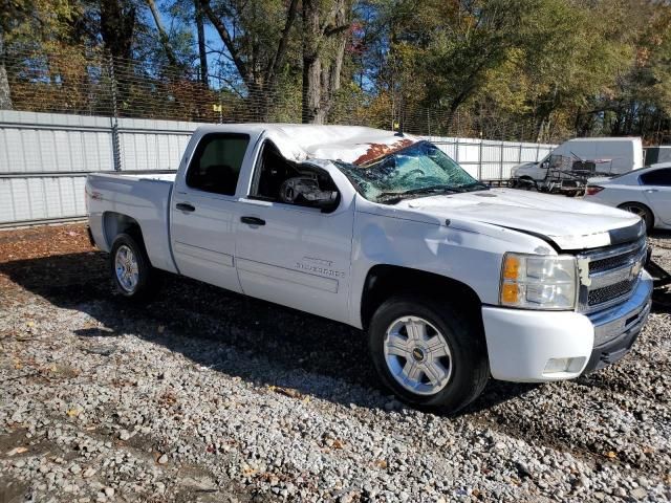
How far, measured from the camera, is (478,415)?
3701mm

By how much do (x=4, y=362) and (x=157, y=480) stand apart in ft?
7.98

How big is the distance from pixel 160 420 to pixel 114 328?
2.17 metres

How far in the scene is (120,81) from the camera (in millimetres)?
12445

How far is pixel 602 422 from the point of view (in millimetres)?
3545

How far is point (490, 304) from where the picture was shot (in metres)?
3.30

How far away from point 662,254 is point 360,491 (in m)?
8.46

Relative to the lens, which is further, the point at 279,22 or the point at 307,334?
the point at 279,22

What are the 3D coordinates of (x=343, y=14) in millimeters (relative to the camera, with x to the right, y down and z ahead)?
(304, -9189, 21422)

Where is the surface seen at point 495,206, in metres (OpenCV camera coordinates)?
(1.12, -0.31, 3.89)

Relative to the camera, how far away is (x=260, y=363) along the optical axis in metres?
4.57

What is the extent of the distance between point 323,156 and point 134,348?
93.4 inches

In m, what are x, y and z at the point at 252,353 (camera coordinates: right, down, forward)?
(-0.72, 0.88, 4.75)

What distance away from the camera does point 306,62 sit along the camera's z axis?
58.2ft

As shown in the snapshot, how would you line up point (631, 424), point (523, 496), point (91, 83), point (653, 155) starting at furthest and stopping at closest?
point (653, 155) > point (91, 83) > point (631, 424) > point (523, 496)

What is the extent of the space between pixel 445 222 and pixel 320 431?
152 centimetres

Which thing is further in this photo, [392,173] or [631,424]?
[392,173]

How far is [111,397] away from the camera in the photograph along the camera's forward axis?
393 cm

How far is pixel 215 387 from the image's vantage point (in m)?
4.11

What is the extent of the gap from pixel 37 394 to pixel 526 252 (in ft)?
11.4

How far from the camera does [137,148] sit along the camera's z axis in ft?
40.3

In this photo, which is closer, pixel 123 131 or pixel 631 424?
pixel 631 424

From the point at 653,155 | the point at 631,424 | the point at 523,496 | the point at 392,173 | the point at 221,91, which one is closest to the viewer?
the point at 523,496
